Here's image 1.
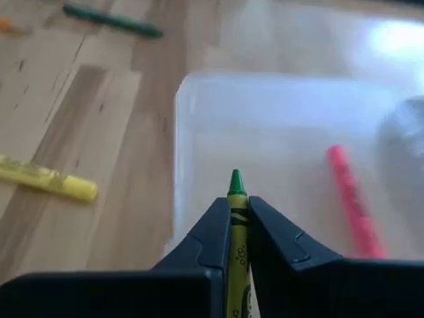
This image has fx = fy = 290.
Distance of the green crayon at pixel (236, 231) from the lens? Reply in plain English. The distance from the camera to the green crayon at pixel (236, 231) is 3.5 inches.
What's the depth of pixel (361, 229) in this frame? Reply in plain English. The range from the camera to pixel (361, 229) is 5.9 inches.
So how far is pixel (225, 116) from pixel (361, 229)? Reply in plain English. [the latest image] In the real scene, pixel (225, 116) and pixel (361, 229) are separated by 4.1 inches, point to point.
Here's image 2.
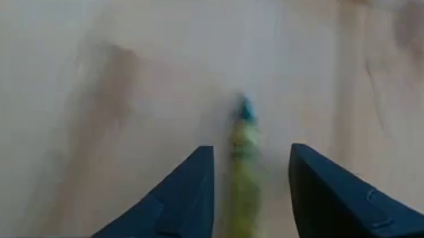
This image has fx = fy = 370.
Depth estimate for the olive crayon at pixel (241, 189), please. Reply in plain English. The image puts the olive crayon at pixel (241, 189) at a depth of 4.4 inches.
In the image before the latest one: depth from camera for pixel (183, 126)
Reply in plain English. Along the camera's viewing axis, pixel (183, 126) is 7.1 inches out.
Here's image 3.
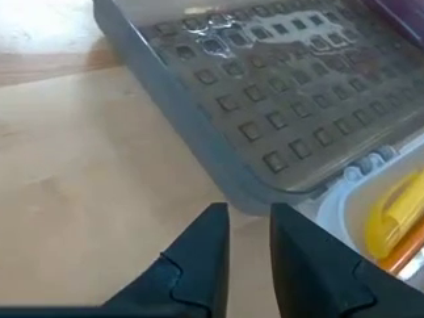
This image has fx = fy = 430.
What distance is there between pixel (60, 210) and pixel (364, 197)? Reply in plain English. Taking depth into account, pixel (60, 210) and pixel (364, 197) are 4.1 inches apart.
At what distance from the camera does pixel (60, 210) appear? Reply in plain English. In this image, the depth of pixel (60, 210) is roughly 5.5 inches.
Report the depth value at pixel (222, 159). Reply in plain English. In camera coordinates, pixel (222, 159) has a depth of 6.0 inches.
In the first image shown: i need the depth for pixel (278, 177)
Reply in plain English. Along the camera's viewing axis, pixel (278, 177) is 6.5 inches out.
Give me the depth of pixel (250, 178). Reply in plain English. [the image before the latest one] In camera coordinates, pixel (250, 178) has a depth of 4.4 inches.
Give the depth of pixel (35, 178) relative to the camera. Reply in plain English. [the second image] Looking through the camera, pixel (35, 178) is about 4.2 inches away.
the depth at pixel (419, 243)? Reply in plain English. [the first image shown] Pixel (419, 243) is at a depth of 6.0 inches.
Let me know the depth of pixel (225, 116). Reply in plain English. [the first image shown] Judging by eye, pixel (225, 116) is 7.5 inches from the camera.
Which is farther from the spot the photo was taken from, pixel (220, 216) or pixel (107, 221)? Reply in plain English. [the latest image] Seen from the camera, of pixel (220, 216) and pixel (107, 221) the further one is pixel (107, 221).
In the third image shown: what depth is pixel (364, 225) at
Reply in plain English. Seen from the camera, pixel (364, 225) lies at a depth of 6.5 inches.
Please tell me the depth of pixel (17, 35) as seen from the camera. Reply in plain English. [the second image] The image puts pixel (17, 35) at a depth of 4.8 inches.
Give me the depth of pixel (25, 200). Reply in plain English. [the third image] Pixel (25, 200) has a depth from the camera of 5.4 inches.
